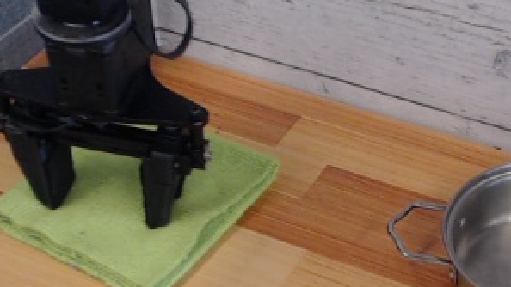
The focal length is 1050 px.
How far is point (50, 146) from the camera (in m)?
0.487
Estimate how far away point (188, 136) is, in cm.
47.9
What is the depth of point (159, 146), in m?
0.466
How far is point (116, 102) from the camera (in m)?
0.450
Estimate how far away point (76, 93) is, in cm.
45.0
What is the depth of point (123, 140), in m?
0.474
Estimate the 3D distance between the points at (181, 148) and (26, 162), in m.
0.075
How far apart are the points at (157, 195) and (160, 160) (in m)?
0.022
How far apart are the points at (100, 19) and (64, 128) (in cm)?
7.5
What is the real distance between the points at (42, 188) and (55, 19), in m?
0.101
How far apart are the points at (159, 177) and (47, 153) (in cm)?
5.7
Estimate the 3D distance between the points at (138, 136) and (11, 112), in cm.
6.1
